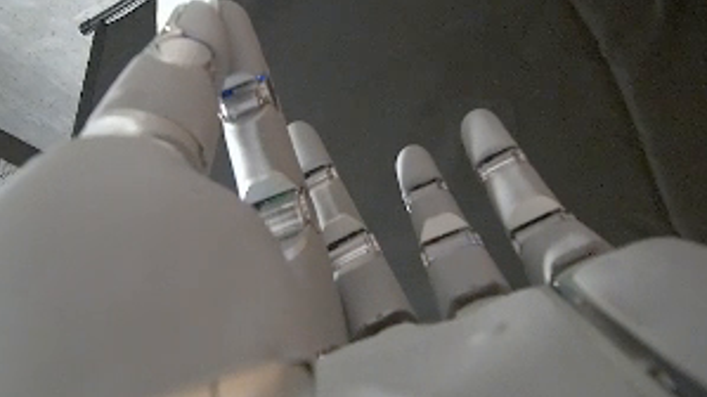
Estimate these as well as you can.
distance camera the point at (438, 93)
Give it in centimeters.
Looks like 57.6 cm.
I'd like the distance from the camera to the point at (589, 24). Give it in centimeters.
It's about 53.7 cm away.
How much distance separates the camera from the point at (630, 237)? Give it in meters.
Maybe 0.452 m.
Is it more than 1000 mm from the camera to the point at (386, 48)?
no
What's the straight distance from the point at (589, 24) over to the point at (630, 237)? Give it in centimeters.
About 20.6 cm.
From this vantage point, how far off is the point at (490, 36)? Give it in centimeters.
The depth is 57.8 cm.
